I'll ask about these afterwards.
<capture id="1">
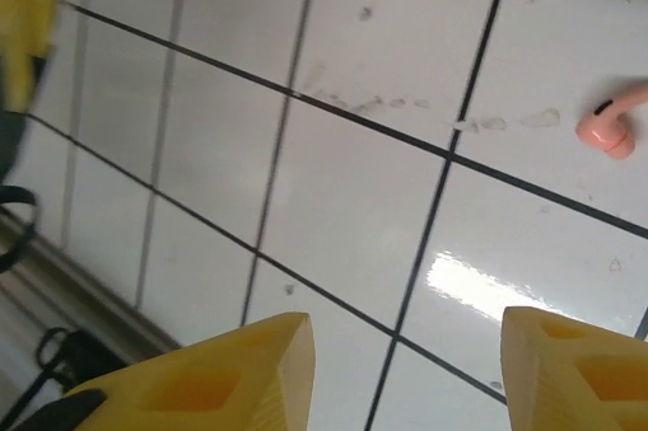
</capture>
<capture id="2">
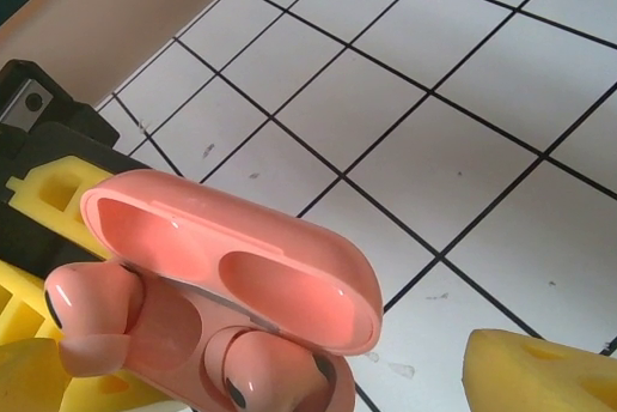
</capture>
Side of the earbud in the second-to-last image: right.
